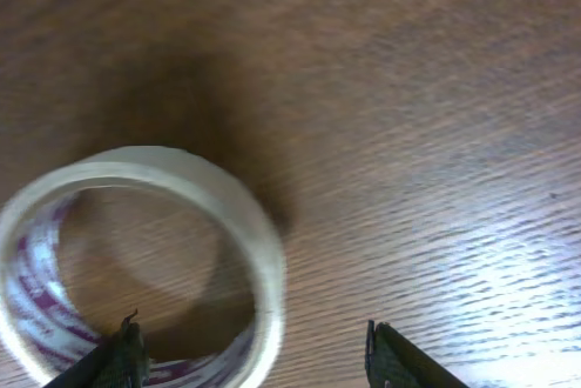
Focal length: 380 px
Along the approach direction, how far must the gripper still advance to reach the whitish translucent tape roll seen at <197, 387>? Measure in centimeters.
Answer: 2.1
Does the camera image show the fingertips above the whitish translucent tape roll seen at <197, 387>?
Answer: yes
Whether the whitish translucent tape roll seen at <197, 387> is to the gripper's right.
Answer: no
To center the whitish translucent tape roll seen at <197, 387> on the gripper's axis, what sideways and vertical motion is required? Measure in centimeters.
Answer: left: 2.1; down: 4.2
